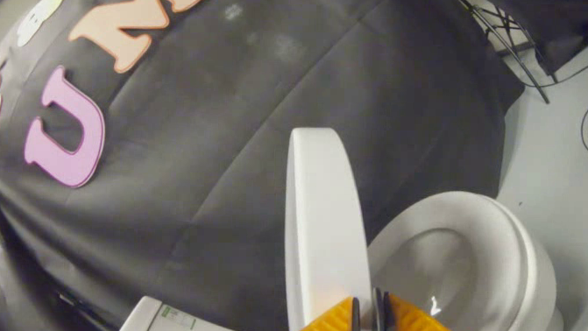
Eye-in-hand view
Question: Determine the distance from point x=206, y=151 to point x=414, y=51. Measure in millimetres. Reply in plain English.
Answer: Somewhere around 612 mm.

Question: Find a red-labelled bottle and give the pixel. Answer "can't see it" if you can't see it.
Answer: can't see it

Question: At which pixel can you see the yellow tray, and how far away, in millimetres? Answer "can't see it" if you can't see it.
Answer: can't see it

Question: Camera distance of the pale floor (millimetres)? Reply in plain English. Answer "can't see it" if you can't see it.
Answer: Close to 406 mm.

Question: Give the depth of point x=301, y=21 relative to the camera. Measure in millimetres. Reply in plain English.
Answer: 658 mm from the camera.

